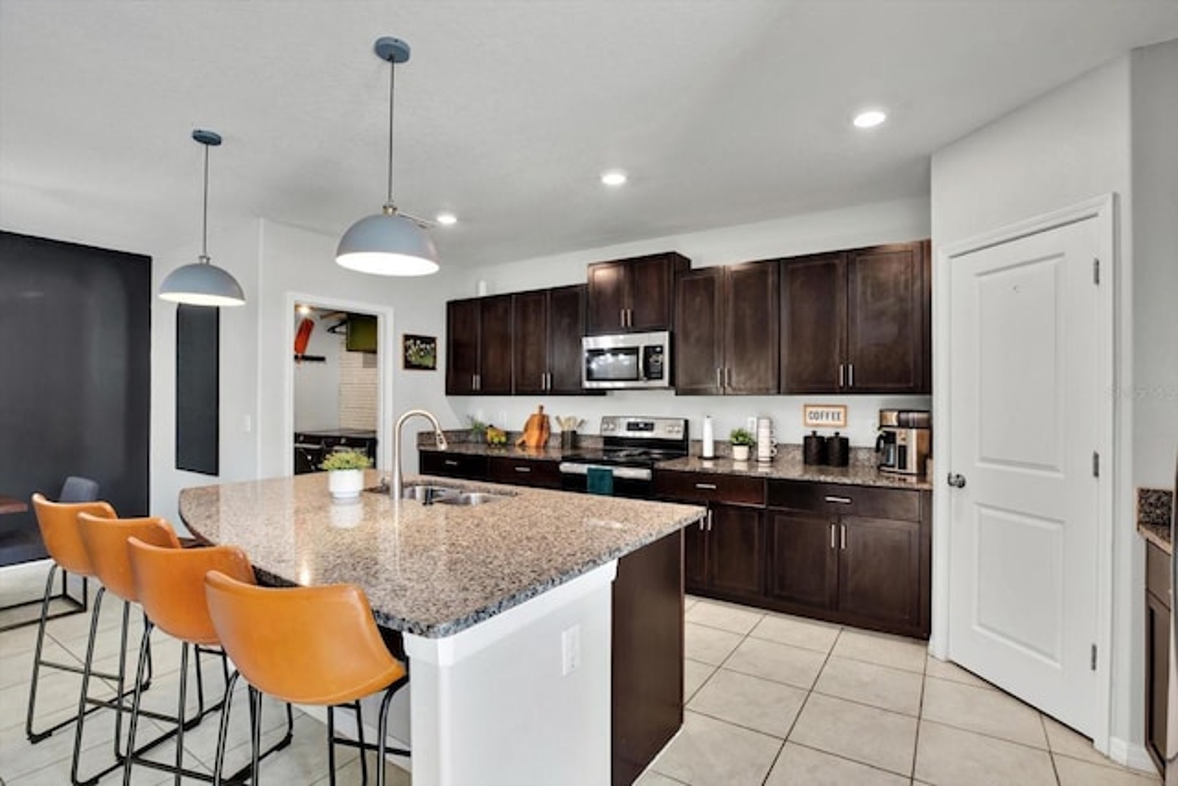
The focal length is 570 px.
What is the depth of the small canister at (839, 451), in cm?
366.4
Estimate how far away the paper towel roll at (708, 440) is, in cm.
412.9
